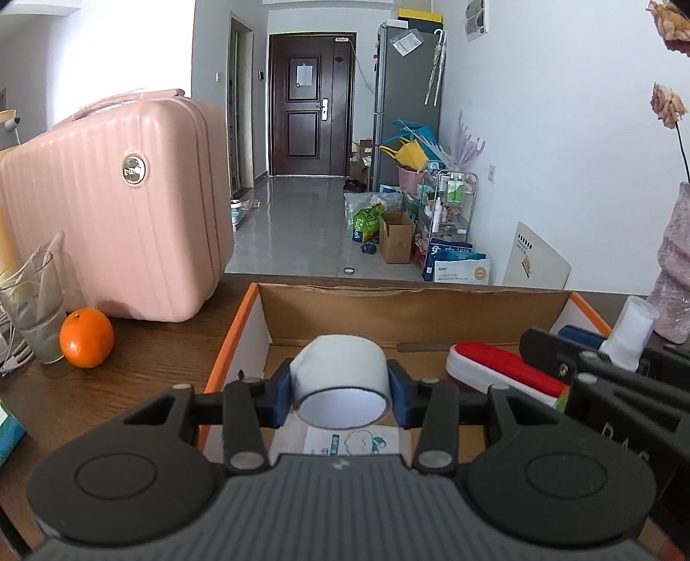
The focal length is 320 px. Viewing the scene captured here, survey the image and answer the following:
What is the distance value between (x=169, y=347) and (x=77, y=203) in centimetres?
18.1

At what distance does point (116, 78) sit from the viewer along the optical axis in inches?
70.85

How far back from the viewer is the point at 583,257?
838 millimetres

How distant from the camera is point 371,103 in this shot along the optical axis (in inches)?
154.29

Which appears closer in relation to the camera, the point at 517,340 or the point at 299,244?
the point at 517,340

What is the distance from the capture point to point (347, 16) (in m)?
3.22

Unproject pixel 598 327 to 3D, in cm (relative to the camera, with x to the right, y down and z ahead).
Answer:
(25.1, 3.9, 24.1)

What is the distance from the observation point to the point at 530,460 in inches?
2.07

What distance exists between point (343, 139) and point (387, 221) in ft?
8.11

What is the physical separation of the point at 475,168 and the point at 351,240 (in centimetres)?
114.0

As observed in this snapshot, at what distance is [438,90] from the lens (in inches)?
92.29

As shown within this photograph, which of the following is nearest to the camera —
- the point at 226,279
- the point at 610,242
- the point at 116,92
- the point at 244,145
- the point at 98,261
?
the point at 98,261

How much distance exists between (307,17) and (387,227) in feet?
11.65

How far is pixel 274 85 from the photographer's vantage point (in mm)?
3810

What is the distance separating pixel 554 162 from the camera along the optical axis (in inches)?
38.21

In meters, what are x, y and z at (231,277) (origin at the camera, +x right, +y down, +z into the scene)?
(-0.151, -0.013, 0.423)

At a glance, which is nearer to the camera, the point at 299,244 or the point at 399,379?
the point at 399,379

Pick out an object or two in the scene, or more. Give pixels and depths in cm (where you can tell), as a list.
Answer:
- open cardboard box (413, 311): 29.6 cm
- printed packet (345, 442): 17.6 cm
- brown table (163, 353): 29.0 cm
- glass (32, 319)
- pink suitcase (116, 207): 24.2 cm
- white tape roll (340, 373): 12.0 cm
